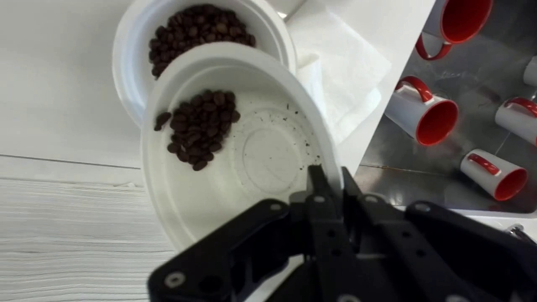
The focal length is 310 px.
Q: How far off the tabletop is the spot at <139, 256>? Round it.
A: 10 cm.
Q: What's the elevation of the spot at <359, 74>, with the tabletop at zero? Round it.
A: 3 cm.
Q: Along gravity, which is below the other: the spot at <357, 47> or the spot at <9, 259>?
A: The spot at <357, 47>.
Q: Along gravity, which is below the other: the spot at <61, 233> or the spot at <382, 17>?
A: The spot at <382, 17>.
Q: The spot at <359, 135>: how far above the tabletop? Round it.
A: 0 cm.
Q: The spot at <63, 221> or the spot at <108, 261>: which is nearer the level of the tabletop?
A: The spot at <63, 221>.
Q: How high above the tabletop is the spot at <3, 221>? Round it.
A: 6 cm.
